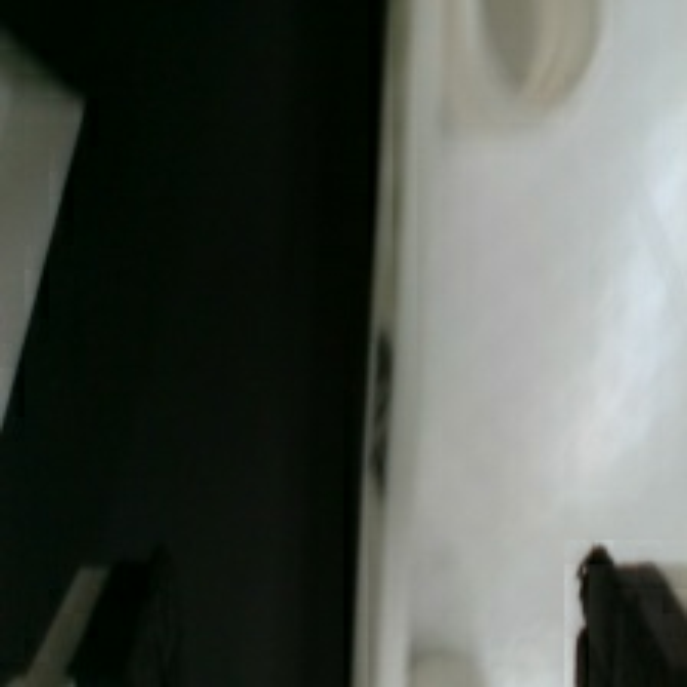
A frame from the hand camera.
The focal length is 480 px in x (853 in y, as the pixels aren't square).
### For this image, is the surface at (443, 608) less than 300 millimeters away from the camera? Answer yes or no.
Yes

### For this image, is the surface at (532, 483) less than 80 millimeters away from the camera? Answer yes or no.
No

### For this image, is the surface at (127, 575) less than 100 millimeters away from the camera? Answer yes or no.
Yes

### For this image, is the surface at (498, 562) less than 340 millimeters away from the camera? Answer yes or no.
Yes

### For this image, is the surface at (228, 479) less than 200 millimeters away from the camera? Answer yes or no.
Yes

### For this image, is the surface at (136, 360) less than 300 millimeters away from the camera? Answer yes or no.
Yes

